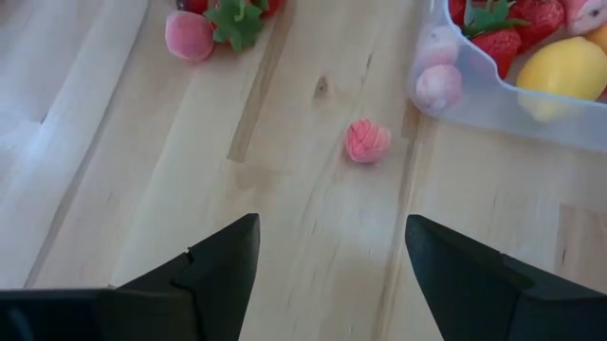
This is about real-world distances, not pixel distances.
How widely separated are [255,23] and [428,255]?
0.189 meters

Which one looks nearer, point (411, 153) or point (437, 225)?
point (437, 225)

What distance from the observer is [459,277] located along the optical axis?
7.5 centimetres

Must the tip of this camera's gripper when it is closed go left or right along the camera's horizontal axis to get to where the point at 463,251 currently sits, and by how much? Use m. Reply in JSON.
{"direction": "right", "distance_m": 0.029}

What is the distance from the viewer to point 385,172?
0.203 m

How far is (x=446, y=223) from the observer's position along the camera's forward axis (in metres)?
0.195

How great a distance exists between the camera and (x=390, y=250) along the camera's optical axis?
0.191 m

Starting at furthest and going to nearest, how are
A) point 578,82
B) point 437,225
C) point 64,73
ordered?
point 64,73 → point 578,82 → point 437,225

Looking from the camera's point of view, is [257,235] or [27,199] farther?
[27,199]

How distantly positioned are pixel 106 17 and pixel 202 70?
89 mm

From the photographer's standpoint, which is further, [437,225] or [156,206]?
[156,206]

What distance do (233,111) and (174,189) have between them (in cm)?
6.6

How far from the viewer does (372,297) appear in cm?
18.5

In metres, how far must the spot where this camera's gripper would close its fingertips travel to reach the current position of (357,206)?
0.091

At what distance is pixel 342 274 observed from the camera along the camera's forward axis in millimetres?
188

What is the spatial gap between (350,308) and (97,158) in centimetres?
19.1

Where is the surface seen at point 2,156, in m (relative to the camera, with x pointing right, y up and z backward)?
(-0.205, 0.011, -0.205)

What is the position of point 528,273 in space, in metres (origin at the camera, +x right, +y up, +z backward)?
(0.048, -0.021, -0.065)

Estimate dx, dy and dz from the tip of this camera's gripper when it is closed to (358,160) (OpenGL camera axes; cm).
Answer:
(2.3, 2.7, -8.6)

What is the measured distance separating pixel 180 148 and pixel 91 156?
0.060 metres

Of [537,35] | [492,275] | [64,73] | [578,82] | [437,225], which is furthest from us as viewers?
[64,73]

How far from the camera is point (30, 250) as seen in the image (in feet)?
0.628

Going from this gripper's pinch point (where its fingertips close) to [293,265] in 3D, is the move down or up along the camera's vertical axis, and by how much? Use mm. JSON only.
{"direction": "down", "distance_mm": 38}

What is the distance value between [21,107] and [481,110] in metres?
0.315

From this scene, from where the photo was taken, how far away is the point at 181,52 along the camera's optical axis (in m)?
0.207

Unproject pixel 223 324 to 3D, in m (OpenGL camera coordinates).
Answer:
(-0.020, -0.036, -0.073)

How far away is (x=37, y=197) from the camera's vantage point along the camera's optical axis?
0.199m
